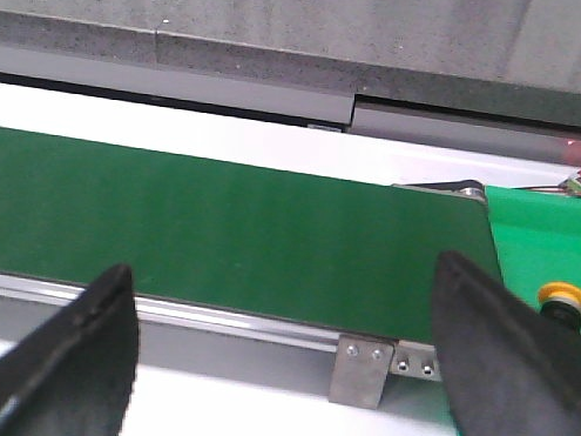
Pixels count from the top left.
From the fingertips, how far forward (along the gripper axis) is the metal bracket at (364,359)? about 19.4 centimetres
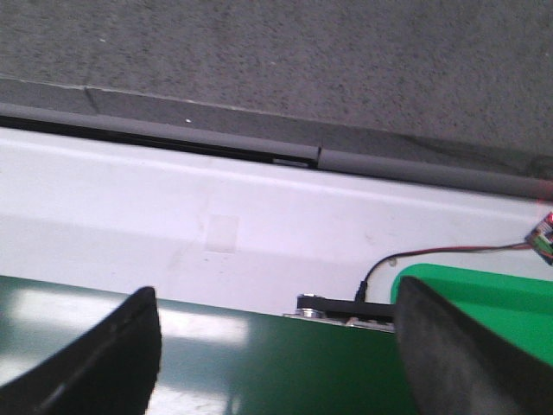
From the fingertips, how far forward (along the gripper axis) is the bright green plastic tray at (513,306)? about 23.7 centimetres
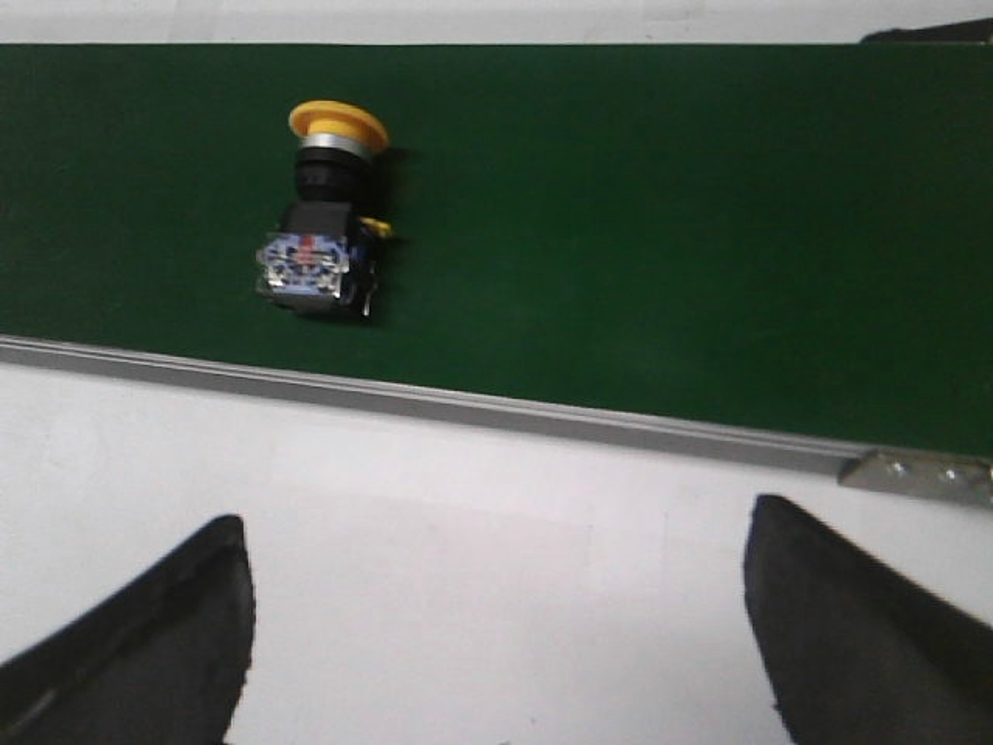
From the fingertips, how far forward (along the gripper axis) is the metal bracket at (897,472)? about 13.1 centimetres
